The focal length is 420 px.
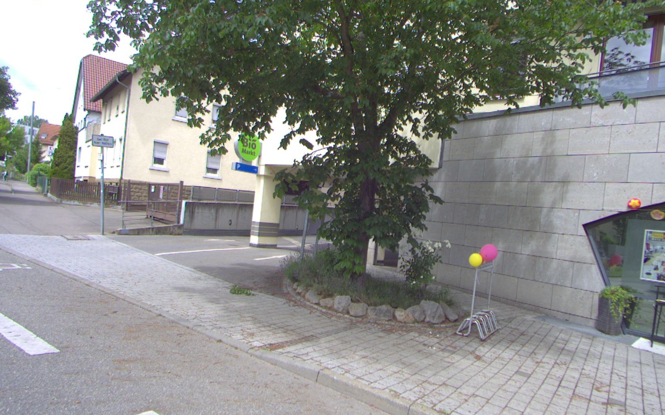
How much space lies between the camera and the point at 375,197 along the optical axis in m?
7.58

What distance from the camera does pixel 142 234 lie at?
562 inches

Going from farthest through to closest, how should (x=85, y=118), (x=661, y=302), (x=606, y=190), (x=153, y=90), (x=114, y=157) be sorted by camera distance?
1. (x=85, y=118)
2. (x=114, y=157)
3. (x=606, y=190)
4. (x=661, y=302)
5. (x=153, y=90)

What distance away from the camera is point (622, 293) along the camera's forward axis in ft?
23.7

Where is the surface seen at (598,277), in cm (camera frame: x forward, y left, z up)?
(780, -505, -128)

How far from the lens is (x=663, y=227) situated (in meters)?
7.28

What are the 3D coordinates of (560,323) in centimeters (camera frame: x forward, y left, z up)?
(774, -430, -211)

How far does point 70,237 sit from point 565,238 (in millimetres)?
12416

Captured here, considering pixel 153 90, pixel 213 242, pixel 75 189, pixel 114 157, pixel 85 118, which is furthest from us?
pixel 85 118

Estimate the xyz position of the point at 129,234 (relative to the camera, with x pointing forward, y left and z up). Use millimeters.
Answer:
(13733, 6546, -854)

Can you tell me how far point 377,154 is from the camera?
6.38 m

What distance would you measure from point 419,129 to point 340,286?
9.82ft

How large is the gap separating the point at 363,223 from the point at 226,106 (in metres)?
3.47

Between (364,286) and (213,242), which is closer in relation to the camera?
(364,286)

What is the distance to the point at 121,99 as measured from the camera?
88.0 ft

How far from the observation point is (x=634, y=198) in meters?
7.50

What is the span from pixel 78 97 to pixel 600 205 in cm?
4978

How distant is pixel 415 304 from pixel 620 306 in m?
3.60

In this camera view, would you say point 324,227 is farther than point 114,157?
No

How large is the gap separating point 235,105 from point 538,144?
634 cm

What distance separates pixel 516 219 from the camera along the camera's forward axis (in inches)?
360

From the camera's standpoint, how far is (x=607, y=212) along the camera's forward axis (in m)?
7.79

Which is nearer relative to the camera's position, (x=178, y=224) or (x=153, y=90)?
(x=153, y=90)
